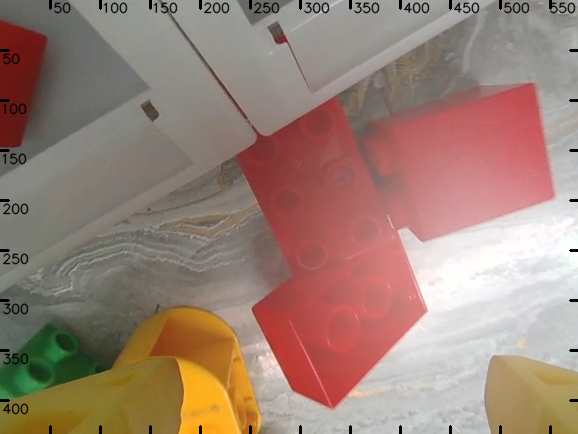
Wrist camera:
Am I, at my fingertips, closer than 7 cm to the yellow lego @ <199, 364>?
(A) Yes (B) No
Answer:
(A)
